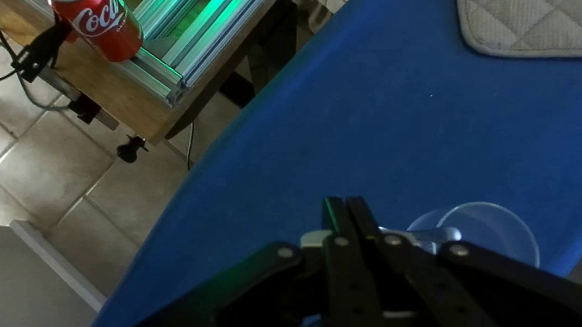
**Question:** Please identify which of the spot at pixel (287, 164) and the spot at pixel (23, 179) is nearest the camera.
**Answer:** spot at pixel (287, 164)

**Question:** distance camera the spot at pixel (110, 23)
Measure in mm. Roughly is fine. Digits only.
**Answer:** 440

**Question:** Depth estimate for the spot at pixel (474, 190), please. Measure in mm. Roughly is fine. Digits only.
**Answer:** 412

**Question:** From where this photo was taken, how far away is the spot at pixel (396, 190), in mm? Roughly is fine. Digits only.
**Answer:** 413

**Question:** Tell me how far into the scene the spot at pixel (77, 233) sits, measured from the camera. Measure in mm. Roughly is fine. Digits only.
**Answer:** 1291

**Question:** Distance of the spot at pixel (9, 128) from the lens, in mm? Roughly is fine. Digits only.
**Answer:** 1366

